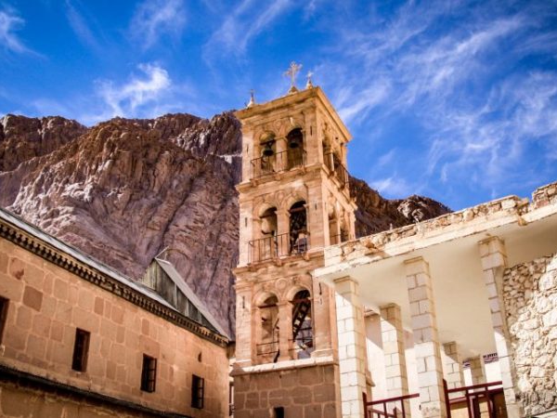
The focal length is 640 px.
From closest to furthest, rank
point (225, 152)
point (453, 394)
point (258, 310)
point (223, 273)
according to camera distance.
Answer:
point (453, 394), point (258, 310), point (223, 273), point (225, 152)

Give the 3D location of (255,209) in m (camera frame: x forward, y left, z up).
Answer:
(25.16, 0.89, -0.02)

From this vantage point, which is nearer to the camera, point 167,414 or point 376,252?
point 376,252

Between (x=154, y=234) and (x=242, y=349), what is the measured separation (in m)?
27.7

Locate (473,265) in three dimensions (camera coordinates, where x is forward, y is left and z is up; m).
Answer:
(15.33, -4.67, -1.34)

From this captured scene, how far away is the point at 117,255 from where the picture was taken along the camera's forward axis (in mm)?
45440

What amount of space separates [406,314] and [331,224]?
25.8 ft

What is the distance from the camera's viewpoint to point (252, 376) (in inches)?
869

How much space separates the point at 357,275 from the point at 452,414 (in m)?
4.09

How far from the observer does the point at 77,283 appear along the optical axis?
18.1 m

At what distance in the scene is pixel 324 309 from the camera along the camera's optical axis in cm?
2223

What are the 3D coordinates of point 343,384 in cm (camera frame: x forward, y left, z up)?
(1536, -154, -418)

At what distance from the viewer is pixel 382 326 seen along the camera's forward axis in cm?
1740

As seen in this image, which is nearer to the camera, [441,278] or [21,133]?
[441,278]

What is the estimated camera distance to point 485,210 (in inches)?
567

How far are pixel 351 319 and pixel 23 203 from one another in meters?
42.8

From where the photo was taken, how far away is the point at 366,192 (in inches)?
2391

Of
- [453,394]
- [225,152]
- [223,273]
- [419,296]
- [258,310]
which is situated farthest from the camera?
[225,152]

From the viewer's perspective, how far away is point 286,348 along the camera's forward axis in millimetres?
22390

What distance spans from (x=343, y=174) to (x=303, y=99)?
354cm

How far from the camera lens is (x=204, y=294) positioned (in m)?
45.3

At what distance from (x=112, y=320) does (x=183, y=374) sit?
402 centimetres

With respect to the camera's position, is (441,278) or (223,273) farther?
(223,273)
